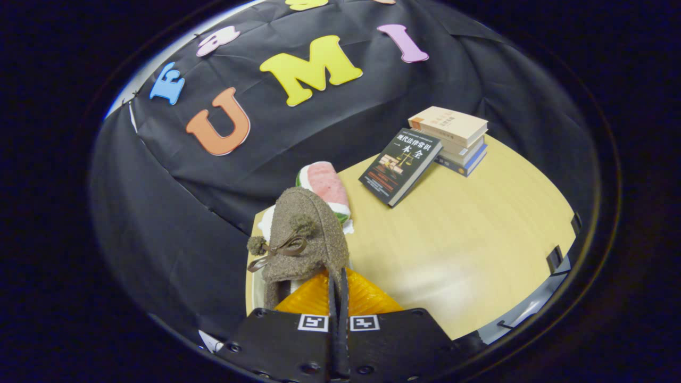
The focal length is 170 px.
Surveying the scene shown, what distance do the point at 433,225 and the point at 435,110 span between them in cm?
53.4

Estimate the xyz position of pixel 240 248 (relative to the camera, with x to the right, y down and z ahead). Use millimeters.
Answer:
(-668, 399, 891)

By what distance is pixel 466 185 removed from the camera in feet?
1.427

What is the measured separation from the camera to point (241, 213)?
2.959 ft

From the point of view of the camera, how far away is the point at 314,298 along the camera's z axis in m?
0.092

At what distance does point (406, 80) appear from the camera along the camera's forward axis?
1.871 feet

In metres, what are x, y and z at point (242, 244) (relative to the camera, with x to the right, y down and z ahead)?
(-0.665, 0.376, 0.913)

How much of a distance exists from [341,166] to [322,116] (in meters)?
0.300

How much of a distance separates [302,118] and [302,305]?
0.743 meters

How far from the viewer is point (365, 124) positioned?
0.710 metres

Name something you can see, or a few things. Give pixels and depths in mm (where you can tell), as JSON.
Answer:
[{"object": "table", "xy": [468, 239], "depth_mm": 326}, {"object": "shoe", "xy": [303, 234]}]

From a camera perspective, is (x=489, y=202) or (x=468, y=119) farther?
(x=468, y=119)

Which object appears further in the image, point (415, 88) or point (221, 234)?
point (221, 234)

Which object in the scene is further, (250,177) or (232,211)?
(232,211)

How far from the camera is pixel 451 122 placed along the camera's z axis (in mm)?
455

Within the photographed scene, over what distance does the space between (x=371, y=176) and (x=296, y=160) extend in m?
0.395

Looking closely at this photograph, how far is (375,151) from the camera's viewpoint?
2.659 feet

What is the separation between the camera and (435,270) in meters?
0.317
